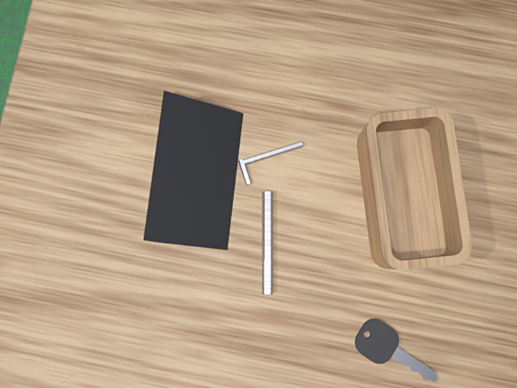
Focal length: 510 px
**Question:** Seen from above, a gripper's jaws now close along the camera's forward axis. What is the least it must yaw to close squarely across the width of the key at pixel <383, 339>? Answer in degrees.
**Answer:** 33°

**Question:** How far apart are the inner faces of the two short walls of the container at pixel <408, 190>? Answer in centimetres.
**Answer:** 8 cm

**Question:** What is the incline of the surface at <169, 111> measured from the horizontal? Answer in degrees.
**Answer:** 33°

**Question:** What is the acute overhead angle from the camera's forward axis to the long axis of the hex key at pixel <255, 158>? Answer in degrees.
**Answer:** 74°

